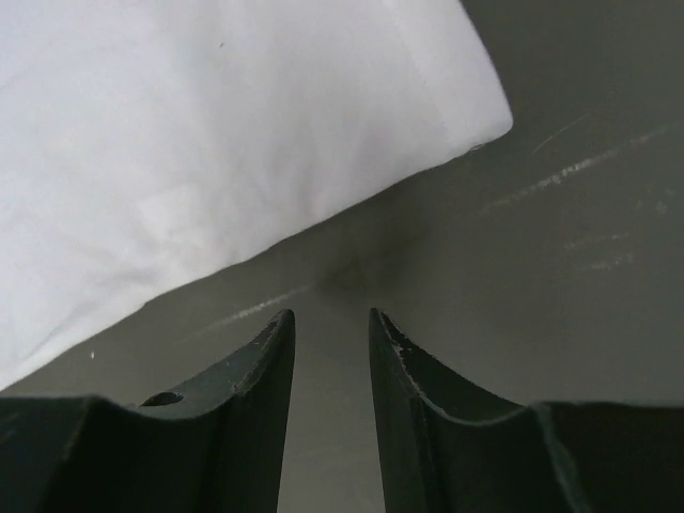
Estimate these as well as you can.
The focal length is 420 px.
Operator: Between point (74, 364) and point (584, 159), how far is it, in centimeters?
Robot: approx. 23.5cm
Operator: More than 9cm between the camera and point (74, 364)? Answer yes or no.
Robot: yes
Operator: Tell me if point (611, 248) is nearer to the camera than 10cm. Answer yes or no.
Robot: no
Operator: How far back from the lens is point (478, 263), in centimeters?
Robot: approx. 14.7cm
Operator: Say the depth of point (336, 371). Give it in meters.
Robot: approx. 0.171m
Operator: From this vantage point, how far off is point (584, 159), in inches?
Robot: approx. 5.2in
